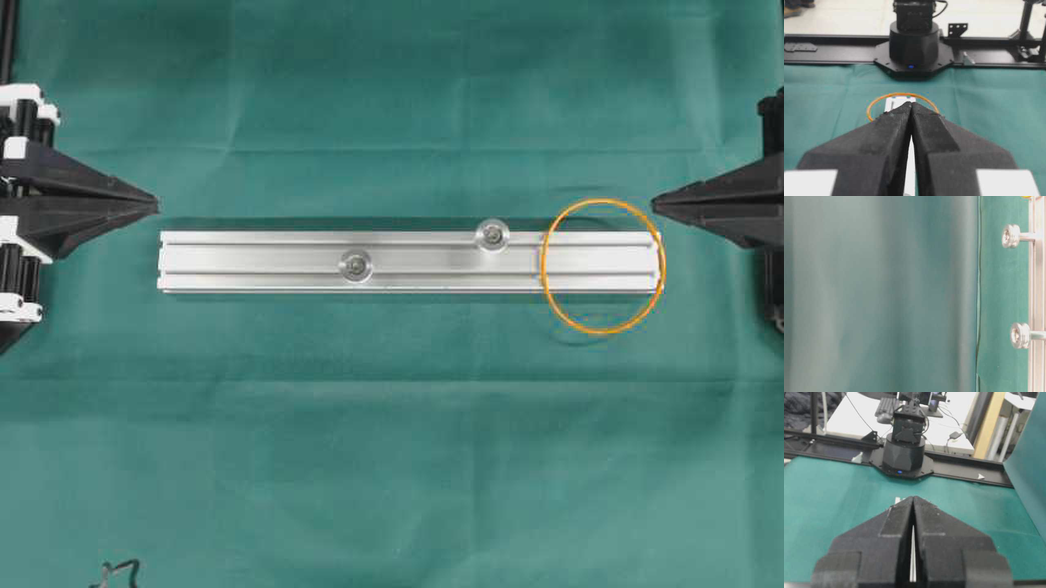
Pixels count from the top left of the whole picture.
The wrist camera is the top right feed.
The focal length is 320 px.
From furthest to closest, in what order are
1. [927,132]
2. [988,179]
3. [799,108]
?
[799,108] → [927,132] → [988,179]

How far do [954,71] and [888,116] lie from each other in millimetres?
710

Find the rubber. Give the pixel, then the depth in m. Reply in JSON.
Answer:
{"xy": [872, 106], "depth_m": 0.654}

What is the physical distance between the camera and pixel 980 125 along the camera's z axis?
63.0 centimetres

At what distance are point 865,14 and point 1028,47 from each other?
259.1cm

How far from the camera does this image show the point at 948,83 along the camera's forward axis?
2.467ft

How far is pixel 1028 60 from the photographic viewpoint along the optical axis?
0.864 meters

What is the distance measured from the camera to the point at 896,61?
0.776 m

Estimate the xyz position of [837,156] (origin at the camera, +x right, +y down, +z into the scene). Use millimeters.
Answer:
(-15, 11, 61)

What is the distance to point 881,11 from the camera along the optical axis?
3376 mm

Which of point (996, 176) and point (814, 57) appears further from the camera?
point (814, 57)

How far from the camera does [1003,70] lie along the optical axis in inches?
32.01

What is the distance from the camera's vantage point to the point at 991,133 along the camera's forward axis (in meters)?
0.611

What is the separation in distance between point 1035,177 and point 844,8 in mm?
3189

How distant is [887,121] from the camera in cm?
9.2

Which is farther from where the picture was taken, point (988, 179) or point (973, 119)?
point (973, 119)

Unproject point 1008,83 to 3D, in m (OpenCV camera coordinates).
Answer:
(0.222, -0.035, 0.766)

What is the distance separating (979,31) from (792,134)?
268.7 cm
